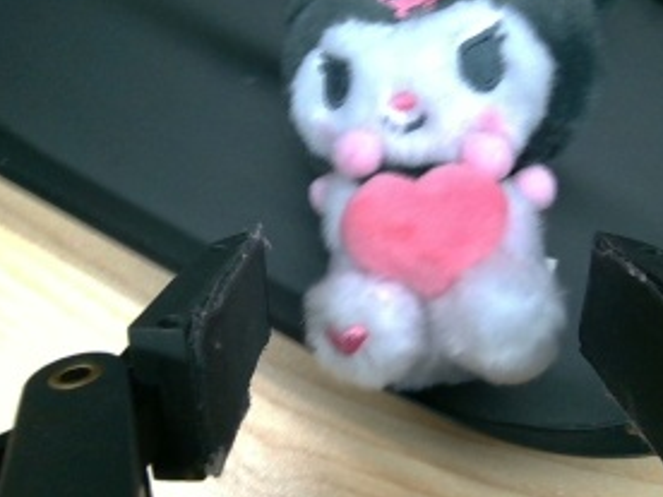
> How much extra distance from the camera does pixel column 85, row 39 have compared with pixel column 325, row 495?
3.2 centimetres
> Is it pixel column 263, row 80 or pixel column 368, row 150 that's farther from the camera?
pixel column 263, row 80
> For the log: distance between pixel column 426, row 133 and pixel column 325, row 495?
9.5 centimetres
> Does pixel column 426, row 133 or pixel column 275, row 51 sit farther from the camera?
pixel column 275, row 51
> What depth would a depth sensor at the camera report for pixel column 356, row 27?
10.9 centimetres
